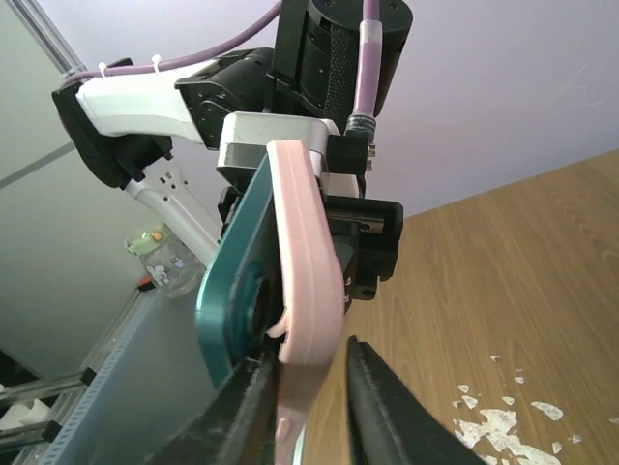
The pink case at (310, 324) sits 2.1 centimeters from the gripper's fingertips.
